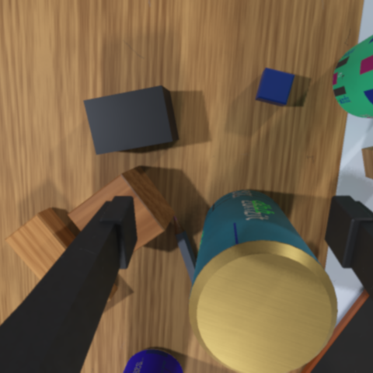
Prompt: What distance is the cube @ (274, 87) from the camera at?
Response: Maybe 21.2 cm.

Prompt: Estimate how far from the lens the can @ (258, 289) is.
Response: Close to 13.2 cm.

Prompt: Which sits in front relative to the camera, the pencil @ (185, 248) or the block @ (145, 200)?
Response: The block sits closer.

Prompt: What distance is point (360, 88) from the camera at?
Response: That's 17.9 cm.

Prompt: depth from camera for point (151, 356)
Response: I'd say 26.8 cm.

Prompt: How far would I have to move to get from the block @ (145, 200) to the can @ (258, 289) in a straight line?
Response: Roughly 10.7 cm in a straight line.

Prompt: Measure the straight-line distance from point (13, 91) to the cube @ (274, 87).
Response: It's about 19.9 cm.

